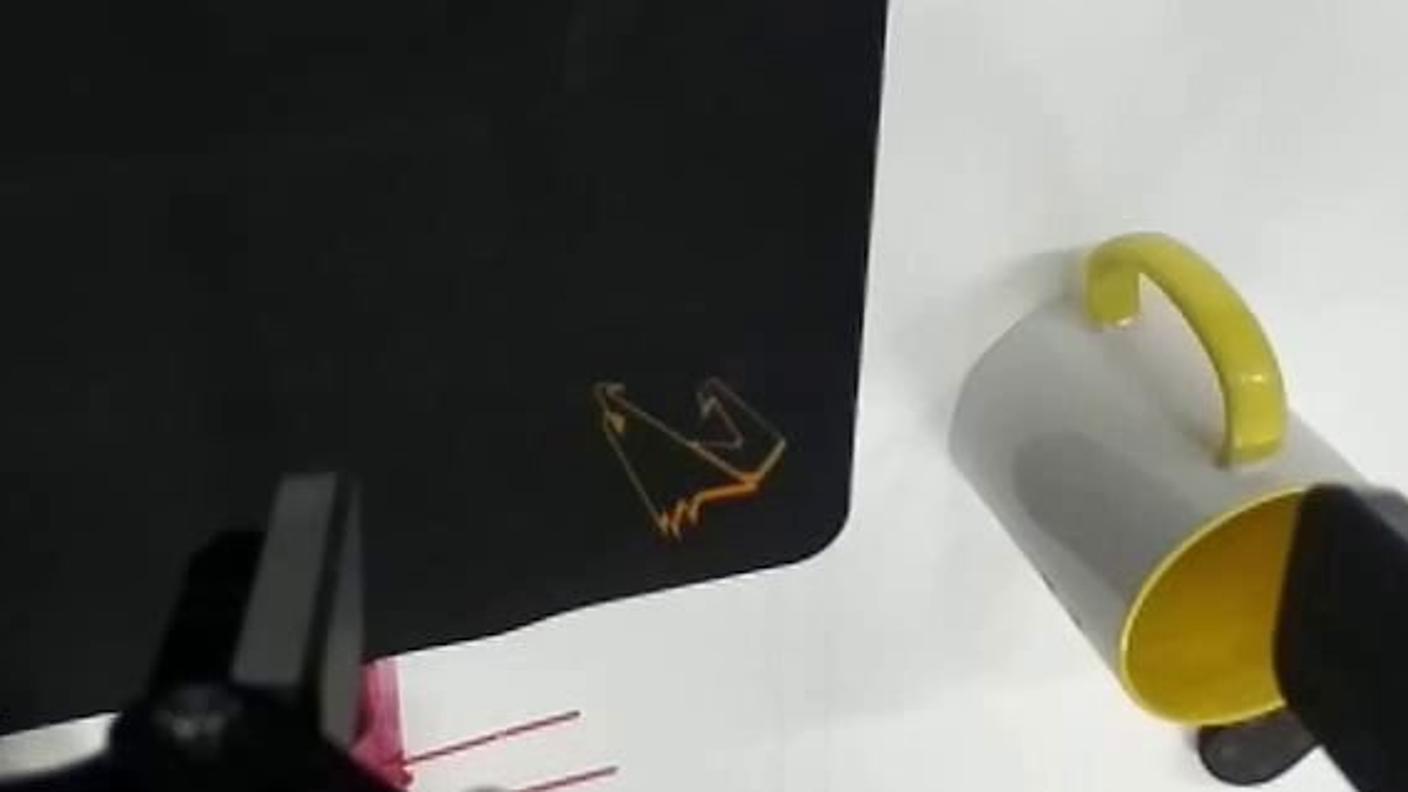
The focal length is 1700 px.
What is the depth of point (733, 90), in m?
0.432
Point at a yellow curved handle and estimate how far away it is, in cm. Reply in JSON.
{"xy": [1131, 261], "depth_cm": 45.5}
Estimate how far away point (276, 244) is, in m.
0.426
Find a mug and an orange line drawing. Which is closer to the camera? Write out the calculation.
Mug: at (1141, 502), depth ≈ 43.4 cm
Orange line drawing: at (711, 465), depth ≈ 49.8 cm
Compare the depths: 43.4 < 49.8
Closer: mug
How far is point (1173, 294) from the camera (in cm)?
43.6
